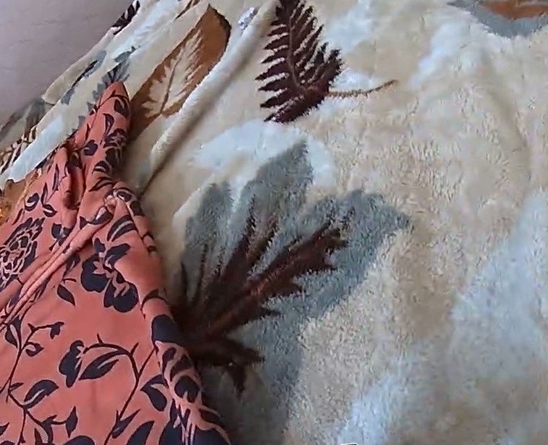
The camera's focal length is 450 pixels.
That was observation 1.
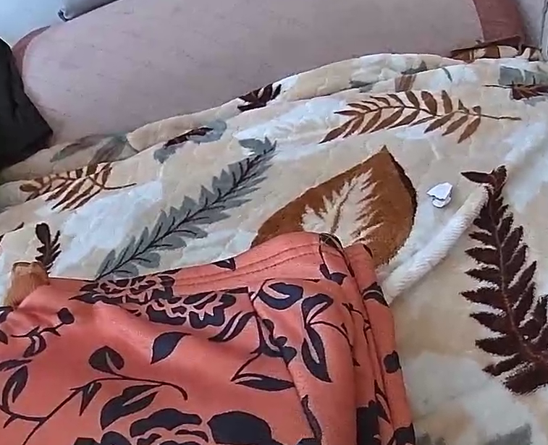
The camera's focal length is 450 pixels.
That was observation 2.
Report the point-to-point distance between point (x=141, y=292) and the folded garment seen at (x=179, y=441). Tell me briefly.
About 13.7 cm, straight-line.

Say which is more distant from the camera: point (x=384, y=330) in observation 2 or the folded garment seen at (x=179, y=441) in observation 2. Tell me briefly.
Point (x=384, y=330) in observation 2 is more distant.

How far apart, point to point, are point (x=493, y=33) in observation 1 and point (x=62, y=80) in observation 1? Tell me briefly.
About 57.6 cm.

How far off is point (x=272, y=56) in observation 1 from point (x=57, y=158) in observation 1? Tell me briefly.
Estimated: 20.3 cm.

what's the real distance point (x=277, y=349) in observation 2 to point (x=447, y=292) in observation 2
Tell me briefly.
About 13.1 cm.

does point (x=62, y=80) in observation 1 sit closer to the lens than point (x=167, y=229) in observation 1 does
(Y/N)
N

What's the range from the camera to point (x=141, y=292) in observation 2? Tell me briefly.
It's roughly 26.5 cm from the lens.

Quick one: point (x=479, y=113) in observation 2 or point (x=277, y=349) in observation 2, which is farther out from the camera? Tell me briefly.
Point (x=479, y=113) in observation 2 is further.

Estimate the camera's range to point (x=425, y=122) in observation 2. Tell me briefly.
43.1 cm, roughly.

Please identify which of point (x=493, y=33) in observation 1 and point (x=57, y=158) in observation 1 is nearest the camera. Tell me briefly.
Point (x=493, y=33) in observation 1 is nearer.

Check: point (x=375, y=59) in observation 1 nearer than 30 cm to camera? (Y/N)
Y

